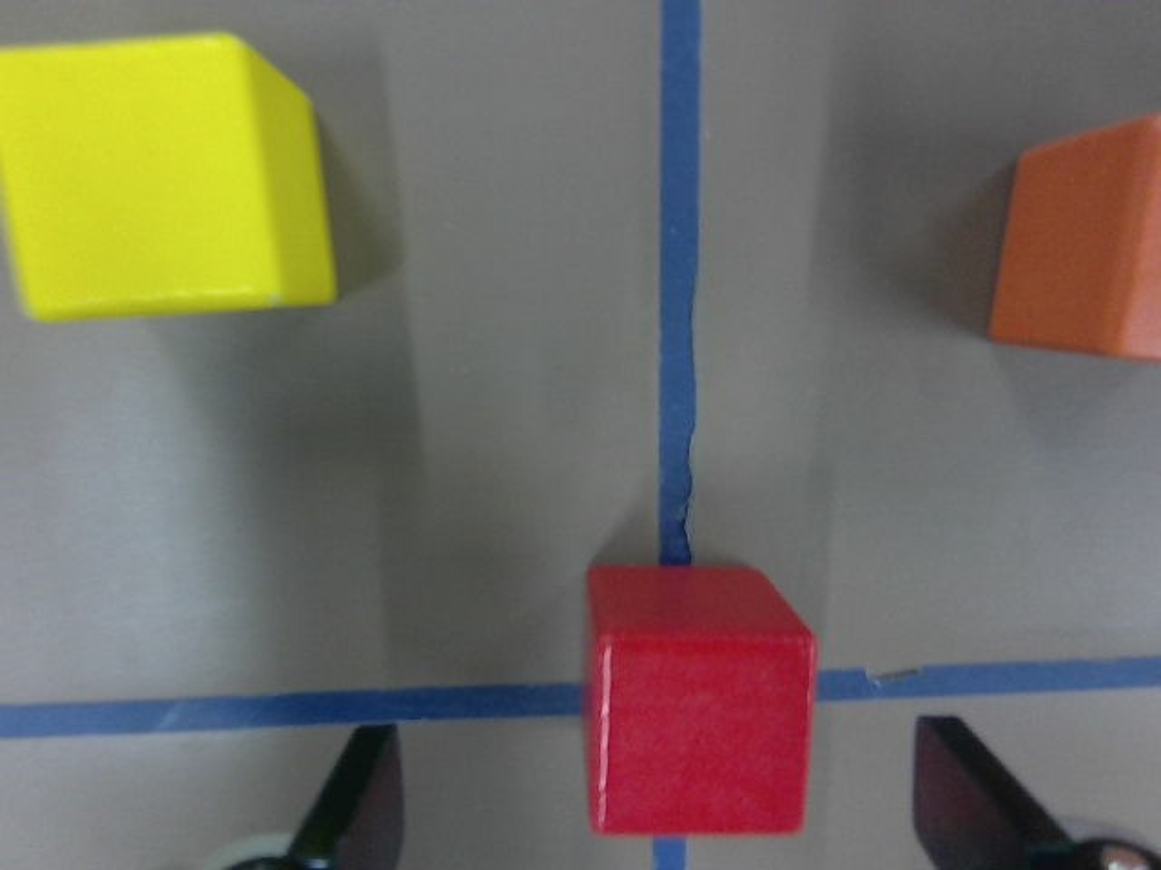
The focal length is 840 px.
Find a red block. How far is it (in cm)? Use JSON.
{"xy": [702, 657], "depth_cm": 18.3}
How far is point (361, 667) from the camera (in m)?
0.228
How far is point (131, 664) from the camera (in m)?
0.224
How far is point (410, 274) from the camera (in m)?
0.210
